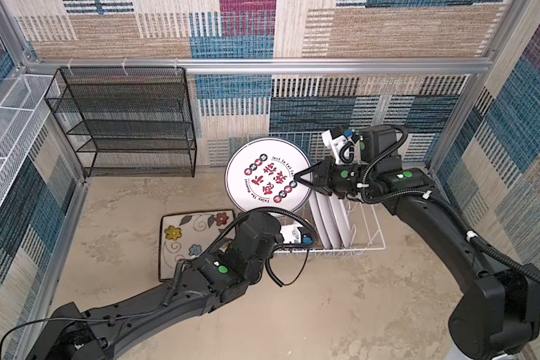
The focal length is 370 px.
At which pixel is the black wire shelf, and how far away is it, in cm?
(126, 122), 112.1 cm
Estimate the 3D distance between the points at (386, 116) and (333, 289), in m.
0.560
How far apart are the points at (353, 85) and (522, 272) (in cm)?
73.4
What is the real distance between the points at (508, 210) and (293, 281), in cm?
62.8
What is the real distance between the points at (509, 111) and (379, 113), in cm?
32.5
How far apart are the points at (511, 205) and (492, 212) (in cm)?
7.3
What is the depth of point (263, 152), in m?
0.846
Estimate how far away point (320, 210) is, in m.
0.897
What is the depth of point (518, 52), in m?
0.883
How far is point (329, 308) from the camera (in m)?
0.930
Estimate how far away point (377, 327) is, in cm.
89.1
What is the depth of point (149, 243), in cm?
104.7
